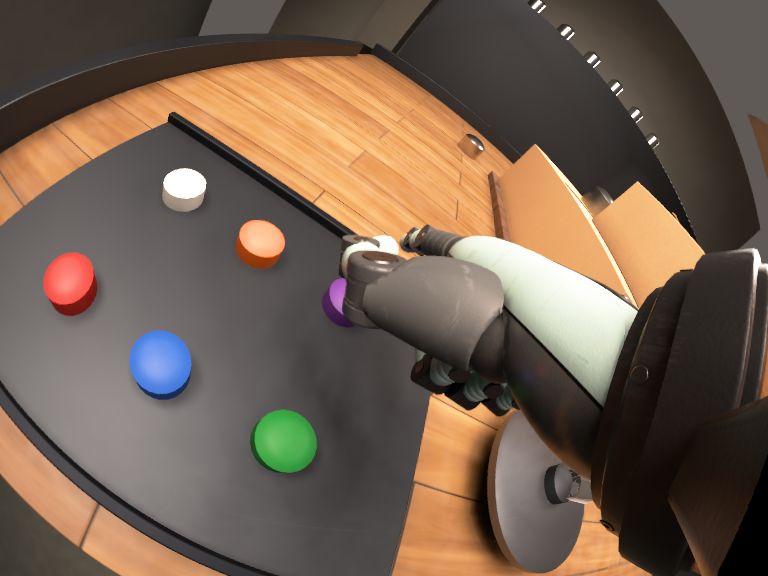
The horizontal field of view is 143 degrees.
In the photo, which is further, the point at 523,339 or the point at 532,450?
the point at 532,450

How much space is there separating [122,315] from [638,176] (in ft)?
7.69

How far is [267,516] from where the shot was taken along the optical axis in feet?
0.47

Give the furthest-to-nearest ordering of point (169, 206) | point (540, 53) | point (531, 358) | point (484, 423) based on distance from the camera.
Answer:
point (540, 53) > point (484, 423) > point (169, 206) > point (531, 358)

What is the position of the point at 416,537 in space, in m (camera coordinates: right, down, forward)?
(0.030, 0.228, 0.216)

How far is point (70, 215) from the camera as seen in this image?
15.0 cm

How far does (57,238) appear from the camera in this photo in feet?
0.45

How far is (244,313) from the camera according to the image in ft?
0.69

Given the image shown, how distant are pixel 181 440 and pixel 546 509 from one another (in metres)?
0.35

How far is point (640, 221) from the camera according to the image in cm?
38.4

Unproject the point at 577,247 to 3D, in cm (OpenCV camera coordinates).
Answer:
(32.2, -6.7, 44.1)

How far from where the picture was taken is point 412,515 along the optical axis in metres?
0.23

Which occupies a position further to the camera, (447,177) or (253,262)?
(447,177)

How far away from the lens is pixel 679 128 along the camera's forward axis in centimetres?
130.8

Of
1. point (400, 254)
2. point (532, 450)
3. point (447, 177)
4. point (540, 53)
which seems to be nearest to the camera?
point (532, 450)

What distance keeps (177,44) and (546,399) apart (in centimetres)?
63.9

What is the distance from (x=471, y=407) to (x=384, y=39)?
203.5cm

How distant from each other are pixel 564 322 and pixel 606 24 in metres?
2.45

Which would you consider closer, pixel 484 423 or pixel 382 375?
pixel 382 375

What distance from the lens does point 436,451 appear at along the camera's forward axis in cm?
28.4

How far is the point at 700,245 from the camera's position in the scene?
176.7cm

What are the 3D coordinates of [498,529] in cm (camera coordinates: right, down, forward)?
(10.8, 22.7, 21.3)

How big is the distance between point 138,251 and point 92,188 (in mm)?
89
